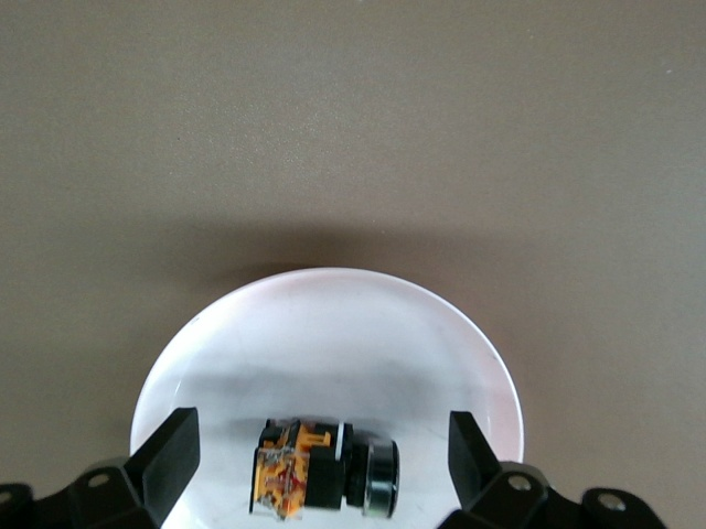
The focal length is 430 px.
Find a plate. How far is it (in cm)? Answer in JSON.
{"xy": [361, 347], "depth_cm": 20.7}
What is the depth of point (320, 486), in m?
0.19
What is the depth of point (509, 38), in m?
0.19
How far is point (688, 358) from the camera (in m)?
0.22
